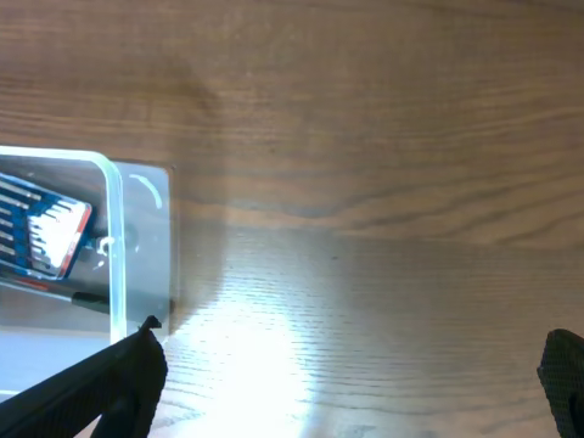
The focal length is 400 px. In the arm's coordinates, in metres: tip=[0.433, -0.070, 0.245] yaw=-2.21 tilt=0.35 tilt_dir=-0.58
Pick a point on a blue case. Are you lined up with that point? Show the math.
Blue case: at (24, 225)
Going straight down, the gripper lands at: (356, 233)
Offset right in the image ≈ -0.291 m
Offset up in the image ≈ 0.006 m
Image right, in the arm's axes = (cos(yaw), sin(yaw)) = (cos(-2.21), sin(-2.21)) = (-0.597, -0.803)
Image up, in the arm's axes = (-sin(yaw), cos(yaw)) = (0.803, -0.597)
Move = offset right × image right + offset up × image up = -0.291 × (-0.597, -0.803) + 0.006 × (0.803, -0.597) = (0.179, 0.230) m
Goal = tip + move = (0.433, -0.070) + (0.179, 0.230) = (0.612, 0.160) m
Length of the move = √(0.179² + 0.230²) = 0.291 m
Lined up (within 0.02 m)? 0.291 ≥ 0.02, so no
